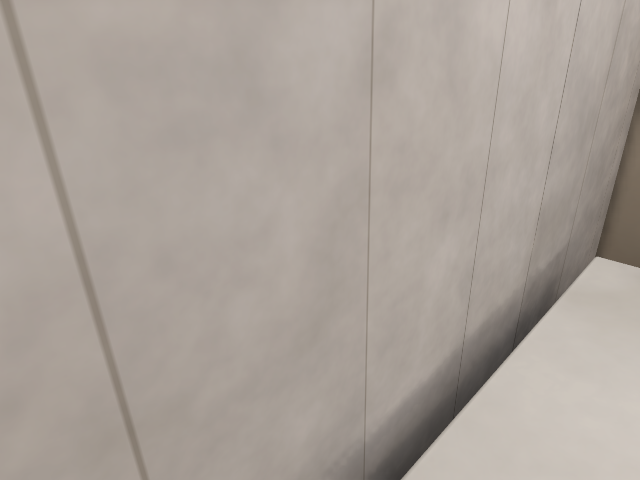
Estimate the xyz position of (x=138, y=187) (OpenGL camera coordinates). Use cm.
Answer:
(-12.4, 3.6, -30.0)

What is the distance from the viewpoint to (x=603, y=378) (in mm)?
770

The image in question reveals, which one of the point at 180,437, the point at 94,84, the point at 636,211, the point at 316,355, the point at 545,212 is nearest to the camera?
the point at 94,84

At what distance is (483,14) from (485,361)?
0.717 m

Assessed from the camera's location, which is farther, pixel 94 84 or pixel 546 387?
pixel 546 387

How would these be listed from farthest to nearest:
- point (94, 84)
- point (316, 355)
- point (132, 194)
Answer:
point (316, 355) → point (132, 194) → point (94, 84)

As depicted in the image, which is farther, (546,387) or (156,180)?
(546,387)

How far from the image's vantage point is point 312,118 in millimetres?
398

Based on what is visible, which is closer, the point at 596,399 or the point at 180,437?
the point at 180,437

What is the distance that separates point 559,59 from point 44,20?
0.829 metres

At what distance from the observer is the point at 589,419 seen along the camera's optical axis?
69.1cm

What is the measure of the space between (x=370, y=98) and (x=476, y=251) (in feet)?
1.373

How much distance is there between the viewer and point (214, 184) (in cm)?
34.3

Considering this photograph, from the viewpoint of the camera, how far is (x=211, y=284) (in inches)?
14.50

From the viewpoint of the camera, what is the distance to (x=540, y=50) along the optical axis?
2.360ft

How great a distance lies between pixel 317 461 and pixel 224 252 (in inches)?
14.01

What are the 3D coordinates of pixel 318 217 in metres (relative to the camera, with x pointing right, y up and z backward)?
(-0.002, 0.023, -0.442)

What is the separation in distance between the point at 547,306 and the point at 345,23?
113.5cm

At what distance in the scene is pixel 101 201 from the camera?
28.5 centimetres

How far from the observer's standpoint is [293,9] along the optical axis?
0.350 m

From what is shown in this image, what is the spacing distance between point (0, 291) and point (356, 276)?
1.146ft

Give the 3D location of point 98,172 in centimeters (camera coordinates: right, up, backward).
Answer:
(-14.1, 4.3, -27.9)

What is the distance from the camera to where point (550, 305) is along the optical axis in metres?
1.279
